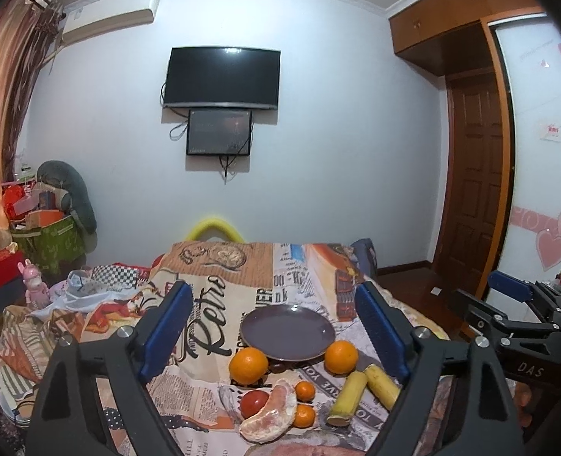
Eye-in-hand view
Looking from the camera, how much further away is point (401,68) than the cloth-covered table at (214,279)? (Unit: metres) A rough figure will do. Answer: 0.9 m
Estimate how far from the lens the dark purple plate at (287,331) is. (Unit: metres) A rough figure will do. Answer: 0.5 m
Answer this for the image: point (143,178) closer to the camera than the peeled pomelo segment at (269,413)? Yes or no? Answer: No
